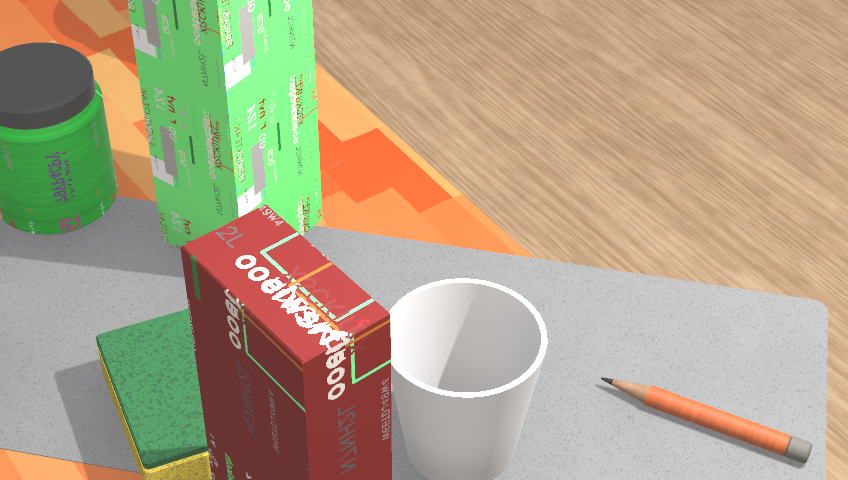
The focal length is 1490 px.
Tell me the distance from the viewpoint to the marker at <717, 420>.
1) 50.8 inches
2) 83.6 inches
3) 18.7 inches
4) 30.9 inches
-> 4
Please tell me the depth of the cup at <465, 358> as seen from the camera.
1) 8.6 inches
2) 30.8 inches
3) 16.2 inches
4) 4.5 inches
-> 2
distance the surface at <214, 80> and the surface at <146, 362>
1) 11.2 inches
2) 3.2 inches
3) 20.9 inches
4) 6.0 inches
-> 4
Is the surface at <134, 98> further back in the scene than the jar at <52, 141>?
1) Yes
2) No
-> 1
